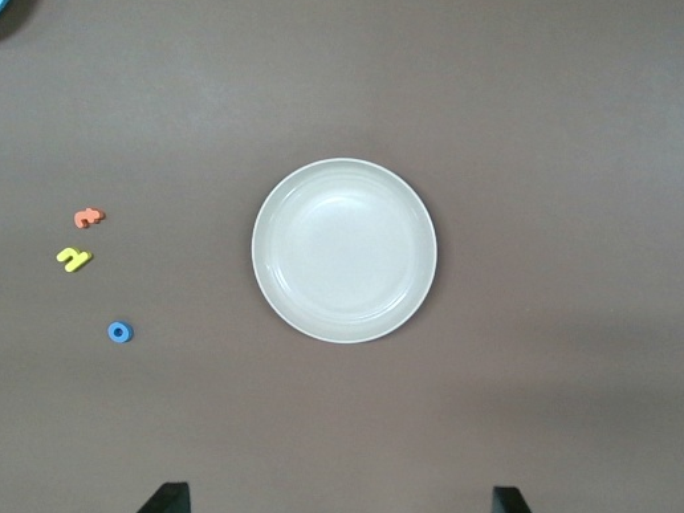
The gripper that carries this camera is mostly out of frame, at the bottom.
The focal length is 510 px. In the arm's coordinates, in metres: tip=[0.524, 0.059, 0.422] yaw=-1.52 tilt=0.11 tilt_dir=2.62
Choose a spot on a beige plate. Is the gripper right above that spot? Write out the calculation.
Beige plate: at (345, 249)
Where the gripper would land: (389, 284)
Error right in the picture ≈ -0.049 m
Error up in the picture ≈ 0.040 m
Picture right, in the arm's axes = (cos(yaw), sin(yaw)) = (cos(-1.52), sin(-1.52)) = (0.051, -0.999)
Picture up, in the arm's axes = (-sin(yaw), cos(yaw)) = (0.999, 0.051)
Move = error right × picture right + error up × picture up = -0.049 × (0.051, -0.999) + 0.040 × (0.999, 0.051) = (0.037, 0.051) m
Target = tip + move = (0.524, 0.059) + (0.037, 0.051) = (0.561, 0.110) m
Length of the move = √(0.037² + 0.051²) = 0.063 m
Lined up (within 0.02 m)? 0.063 ≥ 0.02, so no
